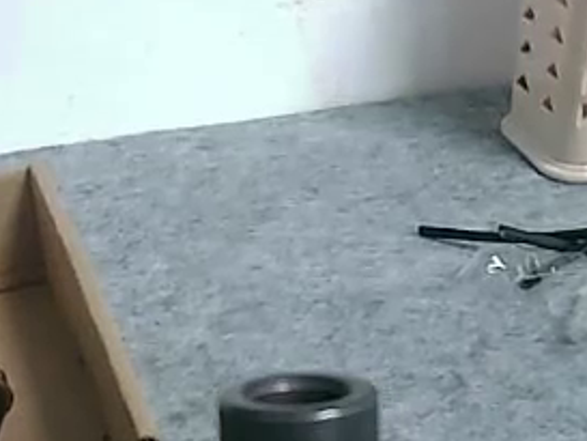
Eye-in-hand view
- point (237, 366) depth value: 33 centimeters
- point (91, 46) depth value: 51 centimeters
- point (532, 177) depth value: 47 centimeters
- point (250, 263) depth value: 39 centimeters
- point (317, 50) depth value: 54 centimeters
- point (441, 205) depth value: 44 centimeters
